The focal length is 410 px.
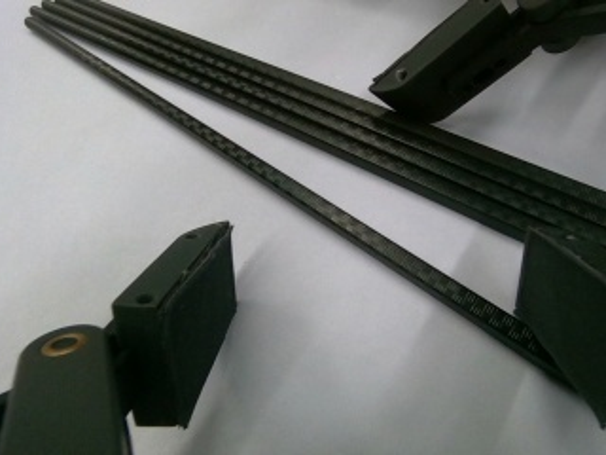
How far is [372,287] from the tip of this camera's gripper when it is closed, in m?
0.011

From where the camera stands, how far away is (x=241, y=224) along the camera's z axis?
0.117 m

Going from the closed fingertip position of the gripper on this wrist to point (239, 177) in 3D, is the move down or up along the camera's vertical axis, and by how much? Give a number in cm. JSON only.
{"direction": "up", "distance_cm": 2.2}

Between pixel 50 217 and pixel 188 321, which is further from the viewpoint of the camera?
pixel 50 217

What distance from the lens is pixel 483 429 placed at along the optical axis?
87mm

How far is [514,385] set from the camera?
0.091m

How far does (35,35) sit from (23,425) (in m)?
0.163

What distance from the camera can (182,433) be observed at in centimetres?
9.3

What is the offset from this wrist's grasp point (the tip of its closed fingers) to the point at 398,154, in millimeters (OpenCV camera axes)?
(8, -29, 8)

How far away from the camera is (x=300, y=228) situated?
4.54 inches

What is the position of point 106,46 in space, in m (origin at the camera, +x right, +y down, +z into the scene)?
(-0.070, -0.065, 0.153)

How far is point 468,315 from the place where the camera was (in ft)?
0.323

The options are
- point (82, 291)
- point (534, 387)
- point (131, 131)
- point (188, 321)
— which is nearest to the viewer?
point (188, 321)

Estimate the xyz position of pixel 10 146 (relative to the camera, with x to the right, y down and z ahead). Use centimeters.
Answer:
(-9.1, -2.5, 13.7)

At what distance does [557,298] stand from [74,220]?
12.3 cm

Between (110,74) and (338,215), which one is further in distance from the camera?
(110,74)

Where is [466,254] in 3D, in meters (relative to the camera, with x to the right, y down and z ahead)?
(0.044, 0.007, 0.108)

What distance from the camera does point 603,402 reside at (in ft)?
0.202

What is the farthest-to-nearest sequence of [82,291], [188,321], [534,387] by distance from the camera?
[82,291], [534,387], [188,321]

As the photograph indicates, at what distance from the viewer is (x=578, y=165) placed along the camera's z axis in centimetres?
12.0

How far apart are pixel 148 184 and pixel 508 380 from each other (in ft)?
0.362

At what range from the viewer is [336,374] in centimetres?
9.6

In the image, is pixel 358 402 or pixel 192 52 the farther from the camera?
pixel 192 52

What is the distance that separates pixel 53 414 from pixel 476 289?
0.298ft

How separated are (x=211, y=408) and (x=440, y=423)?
51mm

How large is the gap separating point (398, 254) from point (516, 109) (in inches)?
2.77

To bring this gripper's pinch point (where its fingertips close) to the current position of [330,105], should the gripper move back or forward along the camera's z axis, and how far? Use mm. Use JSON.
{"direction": "forward", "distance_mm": 19}
